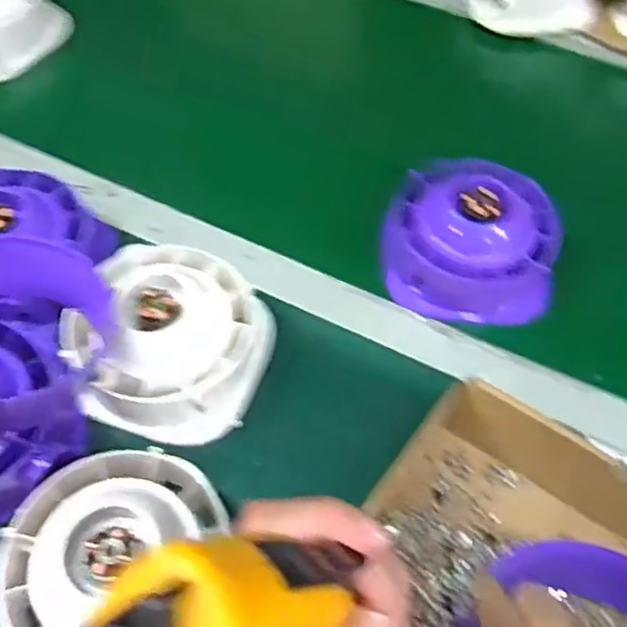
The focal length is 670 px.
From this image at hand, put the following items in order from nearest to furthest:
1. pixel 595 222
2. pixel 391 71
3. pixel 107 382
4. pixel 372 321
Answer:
pixel 107 382, pixel 372 321, pixel 595 222, pixel 391 71

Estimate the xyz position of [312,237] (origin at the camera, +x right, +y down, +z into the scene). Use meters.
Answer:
(-0.002, -0.125, 1.114)

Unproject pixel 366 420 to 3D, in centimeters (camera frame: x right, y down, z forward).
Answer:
(3.8, 7.6, 47.5)

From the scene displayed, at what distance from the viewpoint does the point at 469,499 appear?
0.457 m

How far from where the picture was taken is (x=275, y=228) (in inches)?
44.77

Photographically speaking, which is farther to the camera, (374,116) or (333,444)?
(374,116)

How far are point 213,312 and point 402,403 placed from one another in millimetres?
146

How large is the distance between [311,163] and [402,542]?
0.759 meters

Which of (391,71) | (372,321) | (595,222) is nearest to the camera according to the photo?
(372,321)

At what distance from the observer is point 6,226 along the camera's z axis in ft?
1.617

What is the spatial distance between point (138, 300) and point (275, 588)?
331 mm

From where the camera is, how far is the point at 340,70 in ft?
3.326

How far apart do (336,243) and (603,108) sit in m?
0.447

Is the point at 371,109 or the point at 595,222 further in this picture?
the point at 371,109

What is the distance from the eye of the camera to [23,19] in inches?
26.98

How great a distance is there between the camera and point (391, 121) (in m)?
0.996

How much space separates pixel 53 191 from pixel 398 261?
28.5cm

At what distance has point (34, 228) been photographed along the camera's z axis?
498mm

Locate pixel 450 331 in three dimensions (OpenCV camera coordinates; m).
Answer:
(0.109, 0.014, 0.537)

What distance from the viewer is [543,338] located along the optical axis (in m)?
0.921

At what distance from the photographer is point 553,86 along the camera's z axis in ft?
2.715

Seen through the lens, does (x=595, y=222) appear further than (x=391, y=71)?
No

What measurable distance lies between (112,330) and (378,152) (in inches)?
25.96
